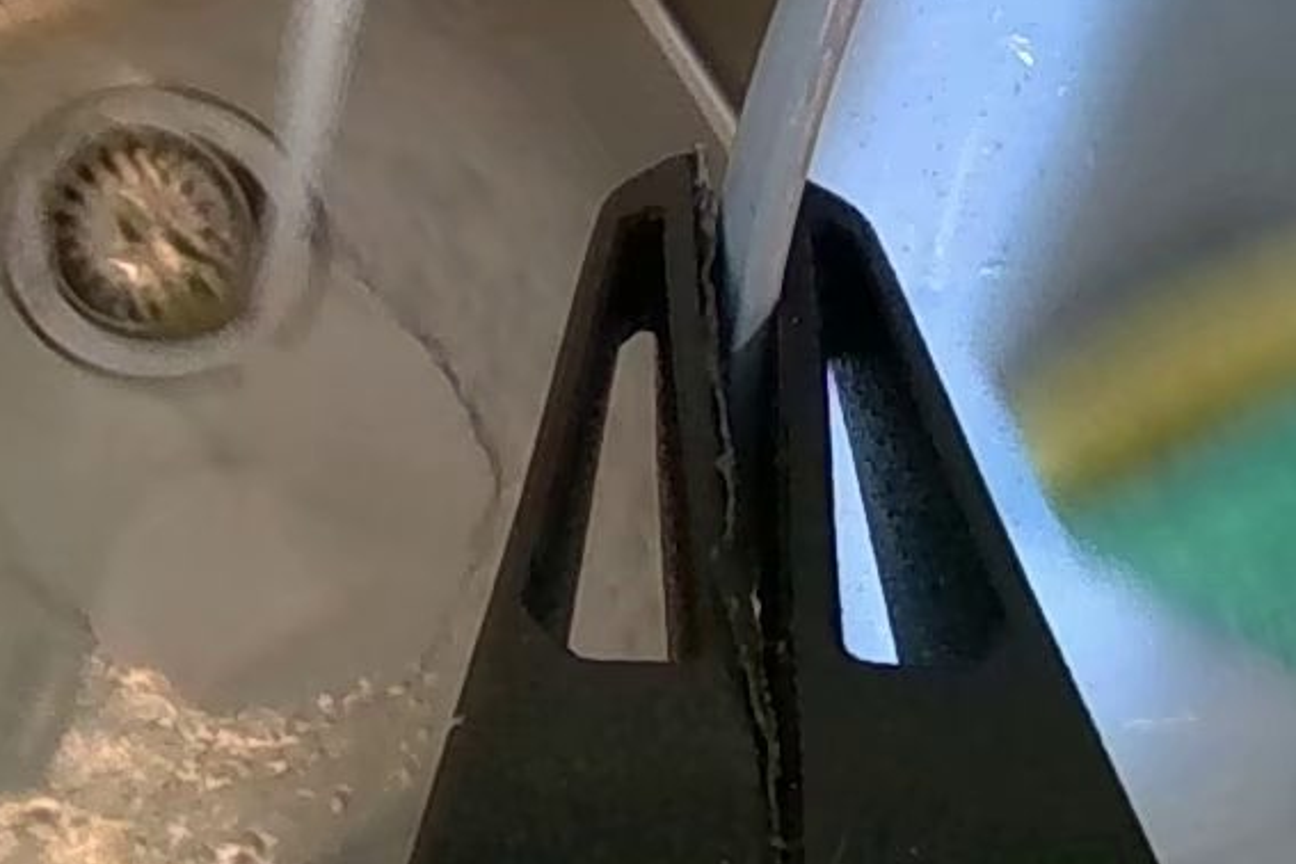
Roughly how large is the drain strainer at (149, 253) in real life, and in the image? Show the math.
True size ≈ 11.5 cm
Opposite edges: (109, 93), (179, 372)
Apparent size = sqrt((179 - 109)^2 + (372 - 93)^2) = 288 px
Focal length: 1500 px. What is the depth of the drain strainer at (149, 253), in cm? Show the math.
Distance = focal length * true size / apparent size = 1500 * 11.5 / 288 = 59.9 cm
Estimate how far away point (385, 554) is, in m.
0.56
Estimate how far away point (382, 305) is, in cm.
59.0
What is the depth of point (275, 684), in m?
0.53
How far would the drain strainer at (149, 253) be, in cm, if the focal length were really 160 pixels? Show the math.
Distance = focal length * true size / apparent size = 160 * 11.5 / 288 = 6.4 cm
